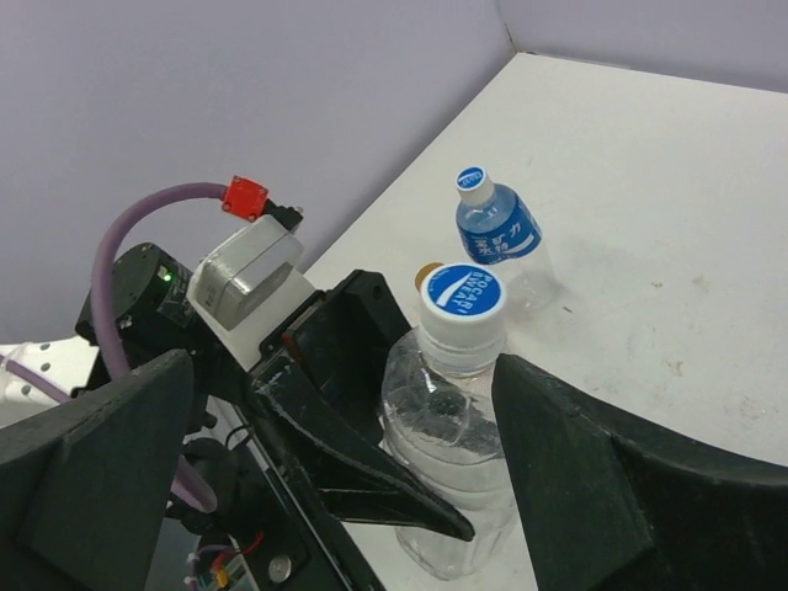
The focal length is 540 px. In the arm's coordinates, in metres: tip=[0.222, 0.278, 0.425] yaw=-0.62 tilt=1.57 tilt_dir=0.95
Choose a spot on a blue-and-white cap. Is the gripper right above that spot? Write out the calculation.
Blue-and-white cap: pixel (470, 179)
Spot straight below the gripper: (468, 474)
Offset right in the image ≈ 0.005 m
Offset up in the image ≈ 0.307 m
Image right, in the arm's axes = (cos(yaw), sin(yaw)) = (cos(-0.62), sin(-0.62)) = (0.814, -0.581)
Image up, in the arm's axes = (-sin(yaw), cos(yaw)) = (0.581, 0.814)
Move = offset right · image right + offset up · image up = 0.005 · (0.814, -0.581) + 0.307 · (0.581, 0.814) = (0.182, 0.247) m
Target = tip + move = (0.222, 0.278) + (0.182, 0.247) = (0.404, 0.525) m
Distance to move = √(0.182² + 0.247²) = 0.307 m
Lined up (within 0.02 m)? 0.307 ≥ 0.02, so no
